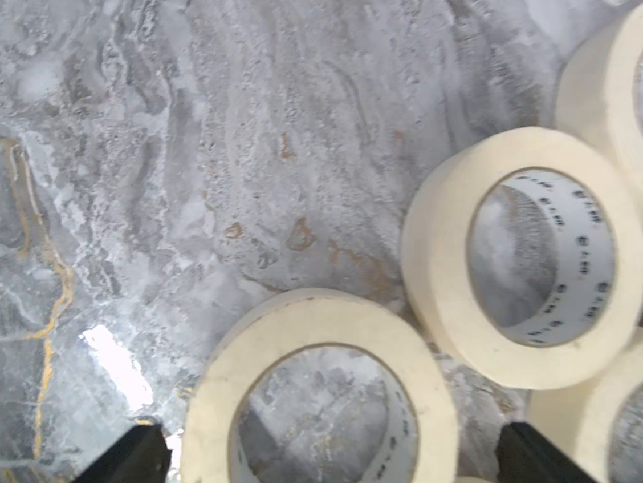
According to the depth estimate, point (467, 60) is 21.5 cm from the camera.
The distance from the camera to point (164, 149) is 18.8 cm.
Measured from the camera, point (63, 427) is 17.6 cm away.
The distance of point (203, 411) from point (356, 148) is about 13.6 cm.
